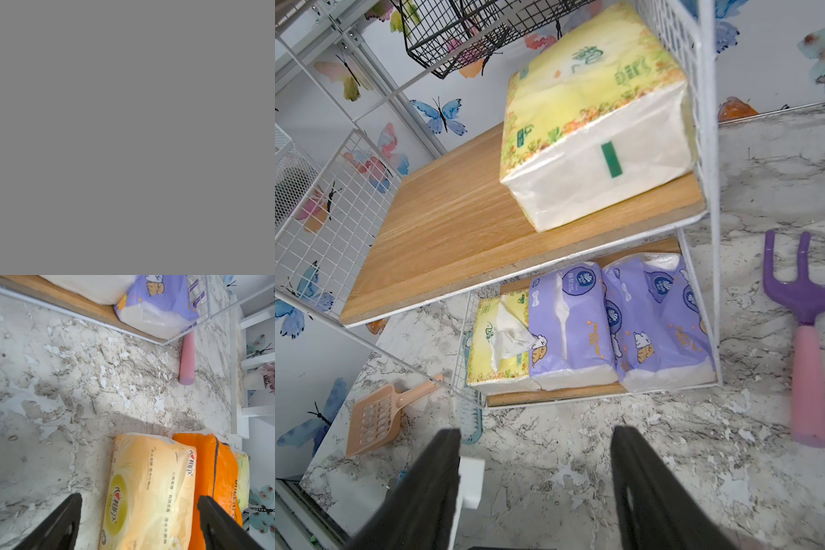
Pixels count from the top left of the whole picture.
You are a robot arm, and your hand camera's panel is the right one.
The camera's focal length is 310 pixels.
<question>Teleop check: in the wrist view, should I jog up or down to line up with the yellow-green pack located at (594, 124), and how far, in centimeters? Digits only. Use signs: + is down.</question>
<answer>-8.2</answer>
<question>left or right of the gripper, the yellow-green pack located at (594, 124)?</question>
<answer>right</answer>
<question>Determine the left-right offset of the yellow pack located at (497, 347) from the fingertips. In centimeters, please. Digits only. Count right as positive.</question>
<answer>-4.2</answer>
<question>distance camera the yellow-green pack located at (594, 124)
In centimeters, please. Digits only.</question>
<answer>14.1</answer>
